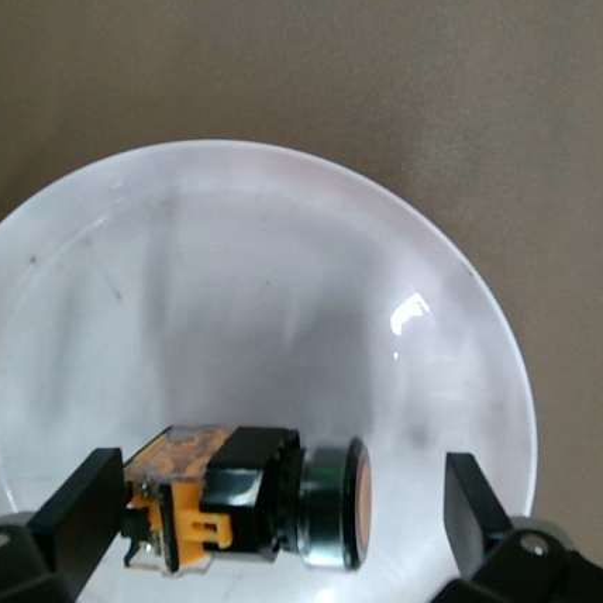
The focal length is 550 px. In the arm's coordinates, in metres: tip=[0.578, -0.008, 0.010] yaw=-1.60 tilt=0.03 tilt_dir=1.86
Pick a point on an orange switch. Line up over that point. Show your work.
Orange switch: pixel (254, 498)
Spot straight below the gripper: (290, 465)
Gap right in the image ≈ -0.007 m
Gap up in the image ≈ 0.004 m
Image right, in the arm's axes = (cos(yaw), sin(yaw)) = (cos(-1.60), sin(-1.60)) = (-0.029, -1.000)
Image up, in the arm's axes = (-sin(yaw), cos(yaw)) = (1.000, -0.029)
Move = gap right * image right + gap up * image up = -0.007 * (-0.029, -1.000) + 0.004 * (1.000, -0.029) = (0.004, 0.007) m
New position = tip + move = (0.578, -0.008) + (0.004, 0.007) = (0.582, -0.001) m
Length of the move = sqrt(0.004^2 + 0.007^2) = 0.008 m
Lined up to begin with (within 0.02 m)? 0.008 < 0.02, so yes
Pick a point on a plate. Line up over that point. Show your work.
Plate: pixel (226, 293)
Spot straight below the gripper: (290, 465)
Gap right in the image ≈ -0.020 m
Gap up in the image ≈ 0.050 m
Image right, in the arm's axes = (cos(yaw), sin(yaw)) = (cos(-1.60), sin(-1.60)) = (-0.029, -1.000)
Image up, in the arm's axes = (-sin(yaw), cos(yaw)) = (1.000, -0.029)
Move = gap right * image right + gap up * image up = -0.020 * (-0.029, -1.000) + 0.050 * (1.000, -0.029) = (0.051, 0.019) m
New position = tip + move = (0.578, -0.008) + (0.051, 0.019) = (0.629, 0.011) m
Length of the move = sqrt(0.051^2 + 0.019^2) = 0.054 m
Lined up to begin with (within 0.02 m)? 0.054 >= 0.02, so no
